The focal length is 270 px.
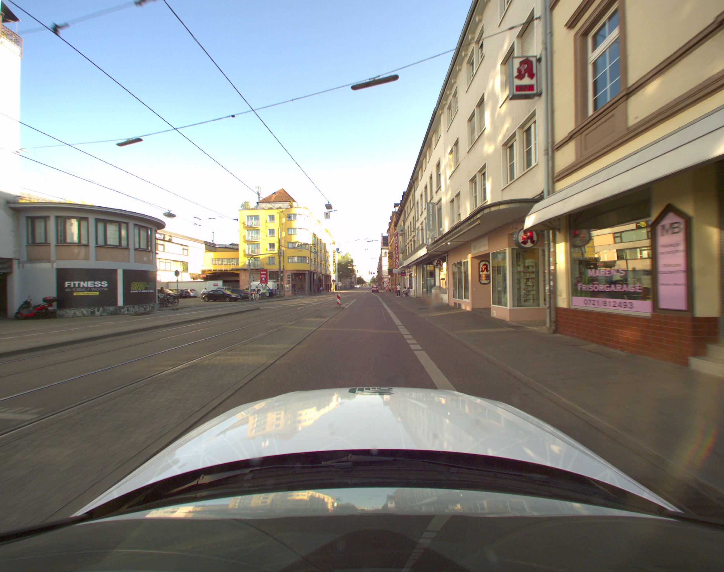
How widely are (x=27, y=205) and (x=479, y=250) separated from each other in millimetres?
24929

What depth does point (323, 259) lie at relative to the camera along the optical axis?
234 feet

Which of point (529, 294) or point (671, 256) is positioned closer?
point (671, 256)

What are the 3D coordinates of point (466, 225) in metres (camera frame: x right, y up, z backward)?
(3.76, 2.18, -10.24)

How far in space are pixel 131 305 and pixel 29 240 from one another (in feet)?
20.6

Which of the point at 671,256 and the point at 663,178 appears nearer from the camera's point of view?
the point at 663,178

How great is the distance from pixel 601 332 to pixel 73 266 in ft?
81.6

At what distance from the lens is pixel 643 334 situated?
16.3 ft

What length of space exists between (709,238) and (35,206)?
27195mm

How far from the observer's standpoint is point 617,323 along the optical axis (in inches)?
217

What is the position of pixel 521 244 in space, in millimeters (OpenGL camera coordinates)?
(4305, 1094, -7563)

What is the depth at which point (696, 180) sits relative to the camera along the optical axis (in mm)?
4306

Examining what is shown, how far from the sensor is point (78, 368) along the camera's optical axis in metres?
5.64

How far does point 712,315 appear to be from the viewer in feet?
14.0

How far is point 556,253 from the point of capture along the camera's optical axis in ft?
24.1

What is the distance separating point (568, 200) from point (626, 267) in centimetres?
189

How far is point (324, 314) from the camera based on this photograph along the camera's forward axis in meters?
14.5

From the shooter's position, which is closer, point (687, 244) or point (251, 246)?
point (687, 244)

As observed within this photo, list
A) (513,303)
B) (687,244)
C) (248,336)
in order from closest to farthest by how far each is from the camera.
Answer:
(687,244) → (248,336) → (513,303)

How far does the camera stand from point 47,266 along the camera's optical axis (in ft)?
52.4

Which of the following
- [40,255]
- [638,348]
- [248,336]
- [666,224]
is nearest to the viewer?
[666,224]

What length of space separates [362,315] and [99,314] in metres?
16.4

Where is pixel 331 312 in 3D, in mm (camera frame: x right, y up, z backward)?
(-2039, -1610, -15750)
